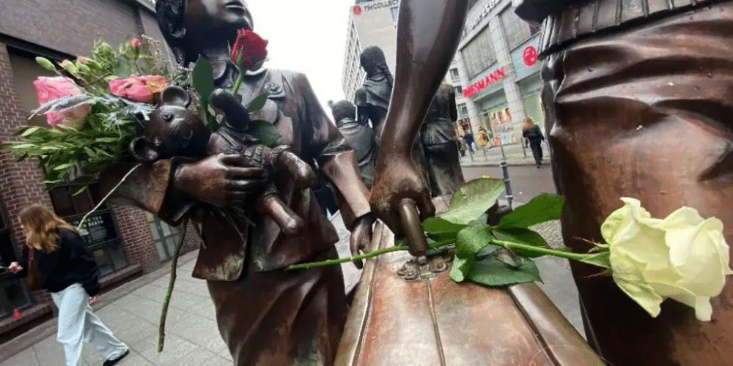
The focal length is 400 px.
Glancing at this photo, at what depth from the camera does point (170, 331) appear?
4.77m

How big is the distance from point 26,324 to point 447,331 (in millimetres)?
8001

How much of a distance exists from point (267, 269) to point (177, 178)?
441 mm

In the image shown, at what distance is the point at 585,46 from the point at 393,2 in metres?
48.0

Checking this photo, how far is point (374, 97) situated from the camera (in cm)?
392

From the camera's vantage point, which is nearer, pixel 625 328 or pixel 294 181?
pixel 625 328

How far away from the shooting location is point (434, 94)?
115 cm

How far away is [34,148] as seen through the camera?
1.26 meters

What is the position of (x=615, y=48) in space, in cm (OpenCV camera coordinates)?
(50, -27, 80)

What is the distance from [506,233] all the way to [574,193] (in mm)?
174

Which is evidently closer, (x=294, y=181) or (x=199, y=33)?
(x=294, y=181)

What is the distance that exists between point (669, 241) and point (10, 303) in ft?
28.1

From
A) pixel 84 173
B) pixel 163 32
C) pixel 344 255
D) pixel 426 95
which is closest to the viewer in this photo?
pixel 426 95

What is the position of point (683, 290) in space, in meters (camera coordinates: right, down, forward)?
(0.43, 0.15, 0.55)

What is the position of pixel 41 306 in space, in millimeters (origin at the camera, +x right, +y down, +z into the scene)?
(-5312, 2018, 6512)

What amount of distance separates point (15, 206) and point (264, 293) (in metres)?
7.29

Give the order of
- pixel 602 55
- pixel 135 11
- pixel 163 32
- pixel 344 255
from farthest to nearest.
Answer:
pixel 135 11, pixel 344 255, pixel 163 32, pixel 602 55

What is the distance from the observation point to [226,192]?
4.02 feet

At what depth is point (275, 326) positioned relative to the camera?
1.52 metres

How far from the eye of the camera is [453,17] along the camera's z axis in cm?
107

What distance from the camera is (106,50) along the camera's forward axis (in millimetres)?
1458

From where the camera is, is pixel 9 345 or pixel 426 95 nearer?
pixel 426 95

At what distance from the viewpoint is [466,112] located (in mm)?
30953
